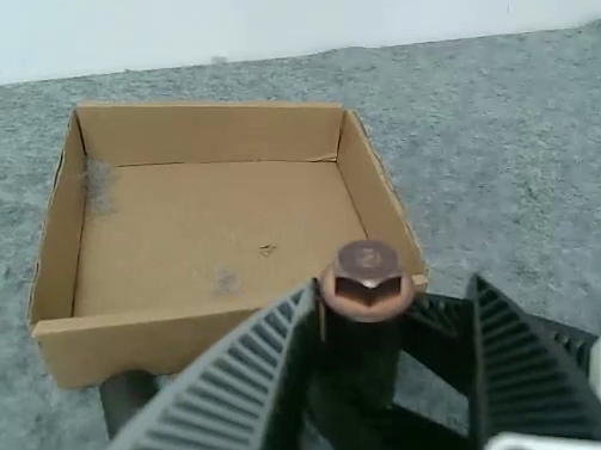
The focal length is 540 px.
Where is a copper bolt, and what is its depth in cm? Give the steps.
Position in the image: (367, 287)
Edges: (329, 305), (399, 264)
Span in the image = sqrt((399 - 329)**2 + (305 - 264)**2) = 81 px
True span ~ 1.9 cm
Depth = focal length * true span / span in the image = 540 * 1.9 / 81 = 12.7 cm
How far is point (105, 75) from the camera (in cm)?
41.2
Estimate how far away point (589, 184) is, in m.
0.404
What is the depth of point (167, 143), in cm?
33.0
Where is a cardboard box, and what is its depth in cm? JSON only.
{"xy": [234, 199], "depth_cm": 32.1}
